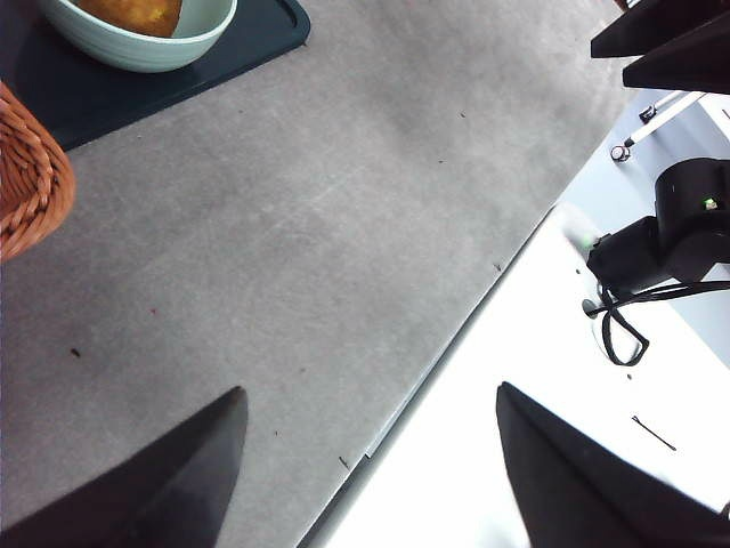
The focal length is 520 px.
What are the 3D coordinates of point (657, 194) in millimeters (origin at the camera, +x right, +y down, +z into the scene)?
(238, -67, 437)

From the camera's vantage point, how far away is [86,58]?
325mm

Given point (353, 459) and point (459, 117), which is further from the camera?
point (459, 117)

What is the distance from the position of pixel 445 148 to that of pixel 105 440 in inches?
13.91

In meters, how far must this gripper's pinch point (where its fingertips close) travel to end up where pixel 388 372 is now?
0.23

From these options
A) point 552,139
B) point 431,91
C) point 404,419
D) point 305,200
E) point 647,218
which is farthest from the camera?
point 552,139

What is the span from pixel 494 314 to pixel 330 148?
0.19 m

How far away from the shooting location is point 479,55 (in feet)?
1.85

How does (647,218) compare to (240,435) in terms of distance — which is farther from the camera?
(647,218)

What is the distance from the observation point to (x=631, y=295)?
1.585 feet

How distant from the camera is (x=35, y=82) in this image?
303 millimetres

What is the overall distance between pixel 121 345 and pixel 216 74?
7.98 inches

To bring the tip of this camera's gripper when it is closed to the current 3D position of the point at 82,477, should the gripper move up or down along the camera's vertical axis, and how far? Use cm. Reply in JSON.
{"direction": "down", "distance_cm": 6.6}

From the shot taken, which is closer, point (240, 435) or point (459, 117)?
point (240, 435)

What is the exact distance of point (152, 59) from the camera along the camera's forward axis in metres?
0.31

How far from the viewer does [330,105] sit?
0.42 metres

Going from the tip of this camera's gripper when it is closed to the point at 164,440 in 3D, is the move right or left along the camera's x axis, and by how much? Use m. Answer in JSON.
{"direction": "left", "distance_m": 0.039}

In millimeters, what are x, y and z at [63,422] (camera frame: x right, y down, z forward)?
(-148, 71, 249)

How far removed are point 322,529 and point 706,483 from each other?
0.38 meters

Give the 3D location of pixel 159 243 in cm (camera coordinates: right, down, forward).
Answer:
(-12.6, -1.8, 30.5)

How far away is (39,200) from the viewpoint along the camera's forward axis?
223 mm

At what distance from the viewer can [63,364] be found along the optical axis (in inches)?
10.15

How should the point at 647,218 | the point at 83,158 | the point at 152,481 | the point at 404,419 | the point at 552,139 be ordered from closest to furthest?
the point at 152,481 < the point at 83,158 < the point at 404,419 < the point at 647,218 < the point at 552,139

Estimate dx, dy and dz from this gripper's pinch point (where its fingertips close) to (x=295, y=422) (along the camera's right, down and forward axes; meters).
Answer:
(-0.047, 0.058, 0.183)

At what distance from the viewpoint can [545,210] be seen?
20.30 inches

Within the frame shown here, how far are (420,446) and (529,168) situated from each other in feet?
1.05

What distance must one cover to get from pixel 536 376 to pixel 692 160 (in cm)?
21.2
